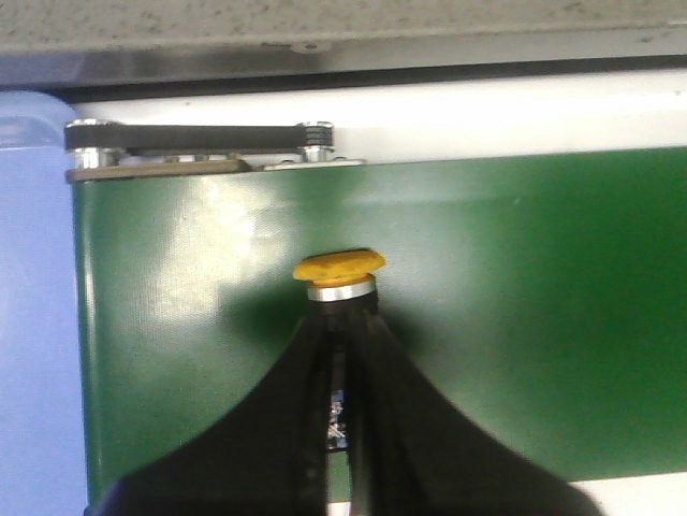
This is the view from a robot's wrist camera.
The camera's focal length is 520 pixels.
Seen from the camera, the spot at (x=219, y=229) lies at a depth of 23.4 cm.
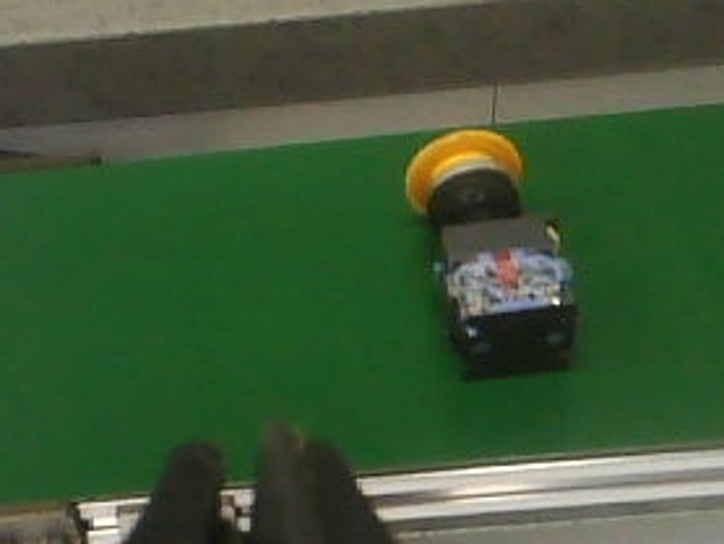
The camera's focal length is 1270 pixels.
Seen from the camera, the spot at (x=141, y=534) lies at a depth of 10.1 cm.
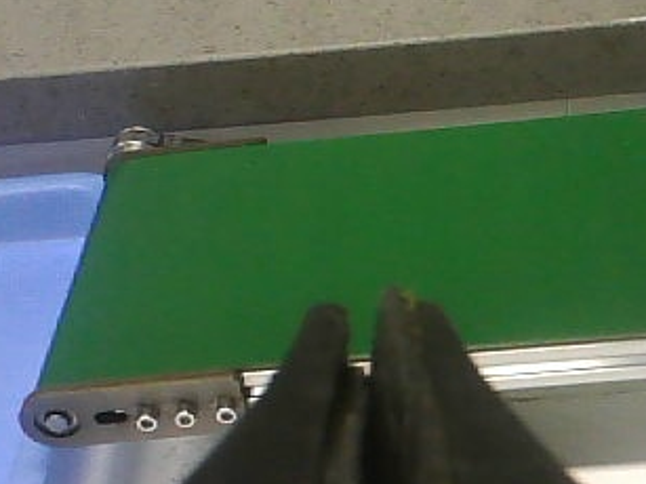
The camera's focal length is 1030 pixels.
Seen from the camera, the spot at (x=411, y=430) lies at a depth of 9.5 cm.
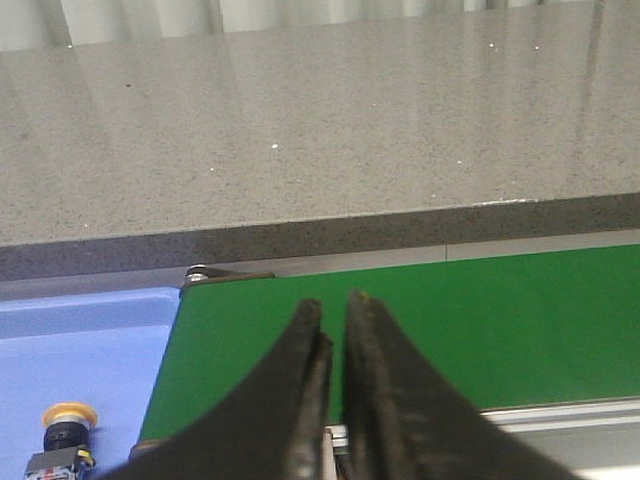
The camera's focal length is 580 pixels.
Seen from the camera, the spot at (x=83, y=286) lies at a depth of 56.1 cm.
